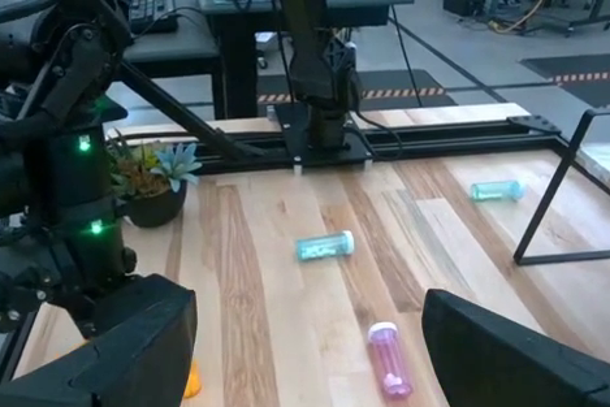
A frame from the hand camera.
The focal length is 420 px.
Input: If the plant located at <178, 164> were picked up and set down at the pink bottle located at <384, 333>, which way would it have moved across the image: left or right?
(A) left
(B) right
Output: (B) right
Input: To bring the plant located at <178, 164> over to the pink bottle located at <384, 333>, does the robot need to move it down or up in the image?
(A) down
(B) up
Output: (A) down
